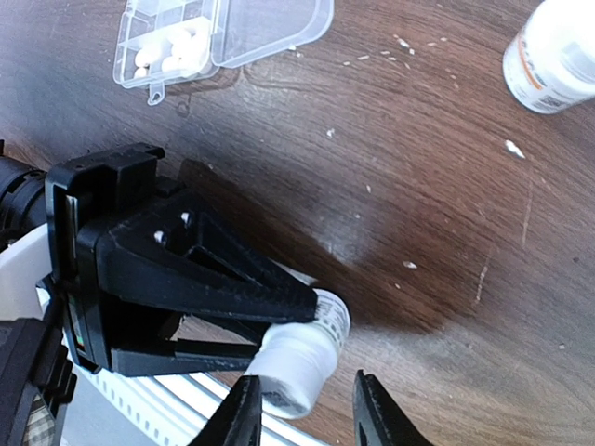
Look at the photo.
> If the image is rotated 180 degrees, which side of the white bottle at 548,64 does the white vial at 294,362 end up on: right or left?
Right
> If the photo were a map with north at the top, would the white vial be south of the white bottle at 548,64?
Yes
> For the longest reach from an image edge to the white bottle at 548,64, should the arm enter from the right or left edge?
Left
> Taking image rows numbered from the bottom, is the row of the white bottle at 548,64 minus the row of the white vial positive or negative?
Positive
